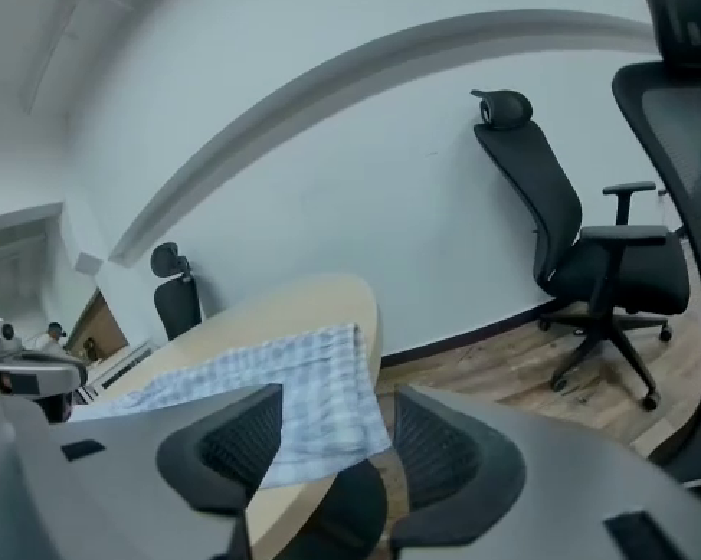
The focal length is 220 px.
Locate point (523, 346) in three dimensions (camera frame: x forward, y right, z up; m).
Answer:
(0.924, 0.868, -0.330)

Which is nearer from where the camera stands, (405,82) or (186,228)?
(405,82)

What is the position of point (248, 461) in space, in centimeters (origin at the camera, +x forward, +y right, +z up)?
(7.2, -4.2, -7.8)

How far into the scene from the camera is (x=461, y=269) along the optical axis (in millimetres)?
985

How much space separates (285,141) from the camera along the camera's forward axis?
883mm

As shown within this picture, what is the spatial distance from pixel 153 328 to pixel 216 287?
0.999 m

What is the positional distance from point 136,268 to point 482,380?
239.9 cm

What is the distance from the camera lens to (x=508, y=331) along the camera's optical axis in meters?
1.044

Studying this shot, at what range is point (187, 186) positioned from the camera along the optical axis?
1.001 meters

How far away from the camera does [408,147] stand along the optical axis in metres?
0.836

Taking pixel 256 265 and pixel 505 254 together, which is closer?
pixel 505 254

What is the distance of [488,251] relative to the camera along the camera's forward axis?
0.935m

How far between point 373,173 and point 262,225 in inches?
23.36

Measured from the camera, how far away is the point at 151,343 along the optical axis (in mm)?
1190

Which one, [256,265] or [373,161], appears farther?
[256,265]

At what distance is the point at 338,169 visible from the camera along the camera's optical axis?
0.902 m

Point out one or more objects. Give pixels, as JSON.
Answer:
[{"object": "pants", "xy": [302, 396]}]

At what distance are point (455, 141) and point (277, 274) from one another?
41.67 inches
